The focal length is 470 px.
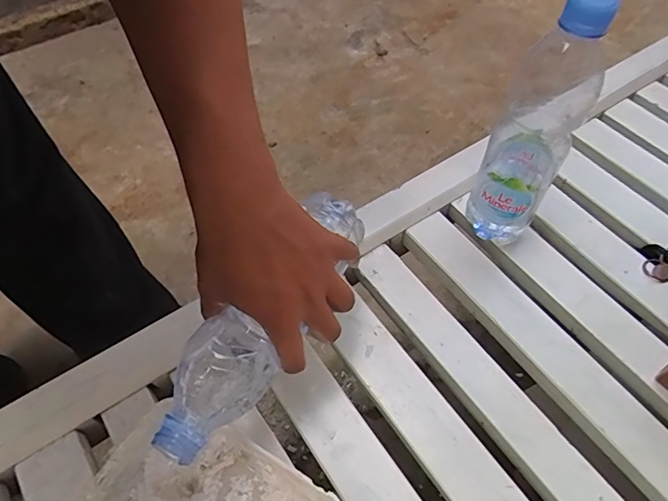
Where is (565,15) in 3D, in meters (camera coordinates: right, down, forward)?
(0.154, -0.157, 0.311)

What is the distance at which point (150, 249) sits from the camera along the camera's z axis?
0.983 meters

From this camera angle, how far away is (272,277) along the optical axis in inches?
11.81

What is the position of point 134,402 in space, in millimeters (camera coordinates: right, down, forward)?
(-170, 130, 402)

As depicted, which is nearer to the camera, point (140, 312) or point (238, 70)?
point (238, 70)

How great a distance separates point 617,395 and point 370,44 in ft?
3.984

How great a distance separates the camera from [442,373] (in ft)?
1.384

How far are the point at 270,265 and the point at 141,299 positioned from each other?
17.65 inches

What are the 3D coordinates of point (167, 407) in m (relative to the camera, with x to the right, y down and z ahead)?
(-0.129, 0.123, 0.365)

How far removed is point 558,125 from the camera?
0.410 m

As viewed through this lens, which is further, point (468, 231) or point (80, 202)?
point (80, 202)

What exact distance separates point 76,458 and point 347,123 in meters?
0.973

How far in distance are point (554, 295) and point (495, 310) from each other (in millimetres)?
66

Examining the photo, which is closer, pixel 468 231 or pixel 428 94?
pixel 468 231

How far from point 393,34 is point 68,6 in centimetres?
103.2

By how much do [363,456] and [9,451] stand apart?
27.8 cm

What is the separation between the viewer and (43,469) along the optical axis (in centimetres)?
37.5

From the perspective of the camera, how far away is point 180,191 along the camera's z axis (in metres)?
1.068

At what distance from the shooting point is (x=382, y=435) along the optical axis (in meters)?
0.386

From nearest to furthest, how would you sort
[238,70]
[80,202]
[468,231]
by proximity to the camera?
[238,70] < [468,231] < [80,202]

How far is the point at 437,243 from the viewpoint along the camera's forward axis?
19.19 inches

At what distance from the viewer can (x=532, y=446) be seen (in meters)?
0.377

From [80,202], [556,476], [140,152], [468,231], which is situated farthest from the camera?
[140,152]
